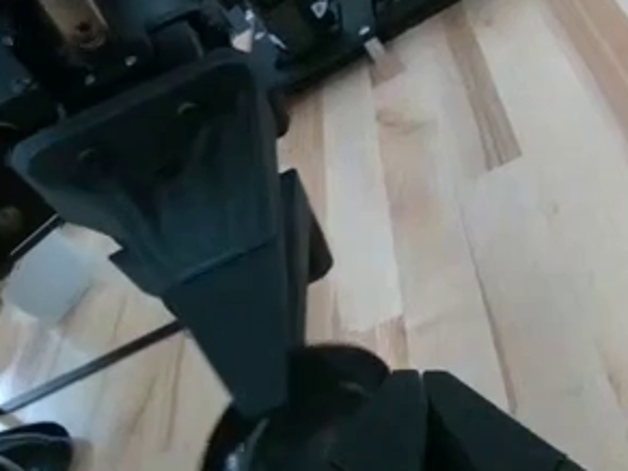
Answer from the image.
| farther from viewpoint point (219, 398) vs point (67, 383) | point (67, 383) |
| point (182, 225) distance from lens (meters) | 0.165 |
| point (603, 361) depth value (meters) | 0.288 |
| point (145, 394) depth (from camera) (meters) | 0.457 |
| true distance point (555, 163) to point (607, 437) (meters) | 0.172 |
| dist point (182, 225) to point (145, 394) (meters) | 0.321 |
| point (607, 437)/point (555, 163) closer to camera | point (607, 437) |
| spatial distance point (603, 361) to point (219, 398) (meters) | 0.223 |
